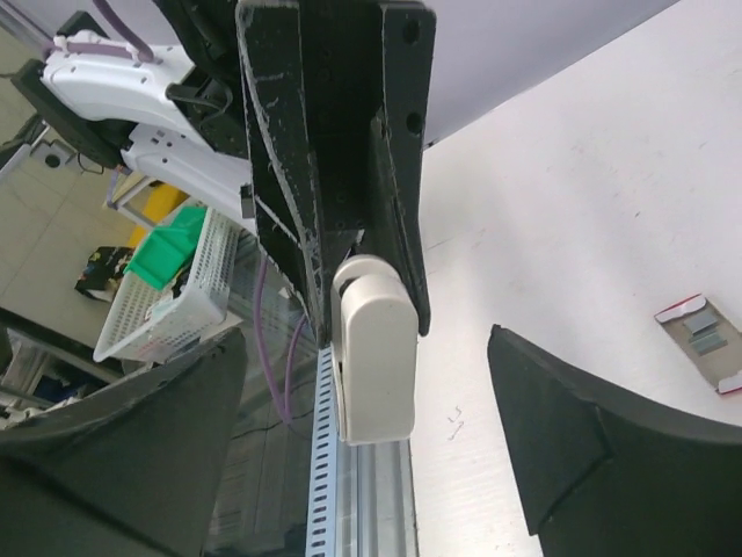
* **the slotted metal rail at (332, 486) camera range:** 0.475 meters.
* **the small open red-and-white box at (702, 339) L/R of the gripper:** Right.
* **side offset from the gripper to the slotted metal rail at (332, 486):** 0.042 meters left.
* **the small open red-and-white box at (702, 339) forward distance from tips along the tool axis:** 0.102 meters.
* **the stapler at (373, 349) z-depth:** 0.137 meters.
